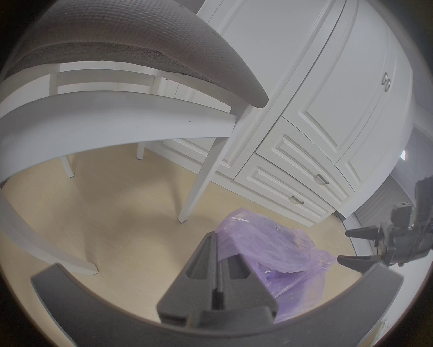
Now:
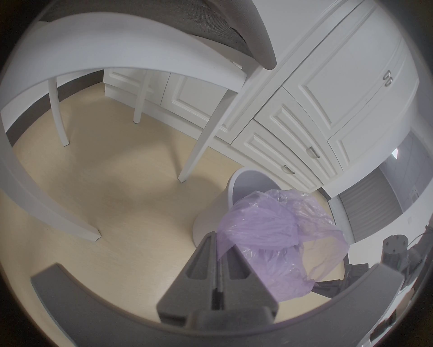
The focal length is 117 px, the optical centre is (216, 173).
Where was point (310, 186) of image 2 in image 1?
[321, 213]
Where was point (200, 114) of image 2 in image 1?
[201, 150]
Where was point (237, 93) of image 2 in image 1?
[228, 138]
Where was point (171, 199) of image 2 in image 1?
[170, 240]
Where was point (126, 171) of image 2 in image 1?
[126, 209]
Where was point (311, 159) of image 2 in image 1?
[320, 186]
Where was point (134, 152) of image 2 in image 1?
[135, 190]
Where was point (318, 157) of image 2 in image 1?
[327, 183]
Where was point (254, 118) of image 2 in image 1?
[255, 152]
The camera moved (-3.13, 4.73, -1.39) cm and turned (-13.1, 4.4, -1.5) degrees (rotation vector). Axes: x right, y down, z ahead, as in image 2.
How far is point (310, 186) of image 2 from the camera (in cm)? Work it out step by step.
Match in image 1: (321, 213)
Lens distortion: too large to triangulate
Estimated depth ≈ 73.9 cm
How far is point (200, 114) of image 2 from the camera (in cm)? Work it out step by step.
Match in image 1: (201, 150)
Lens distortion: too large to triangulate
Estimated depth ≈ 50.0 cm
